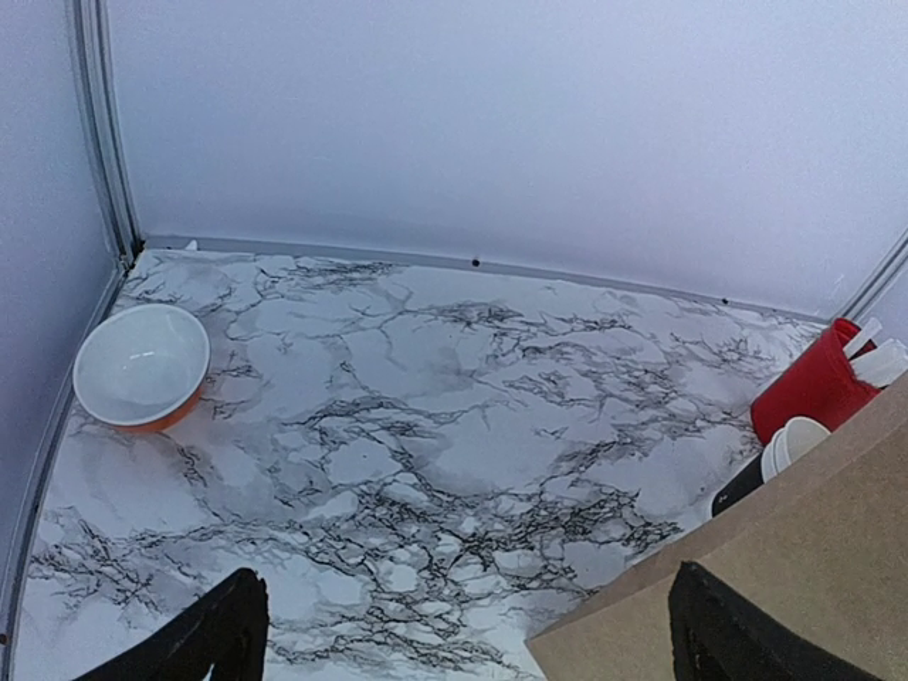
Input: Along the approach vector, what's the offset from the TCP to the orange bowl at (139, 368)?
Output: ~24.1 centimetres
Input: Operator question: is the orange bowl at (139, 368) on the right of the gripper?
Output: no
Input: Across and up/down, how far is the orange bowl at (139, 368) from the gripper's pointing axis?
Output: left by 27.4 centimetres, down by 6.9 centimetres
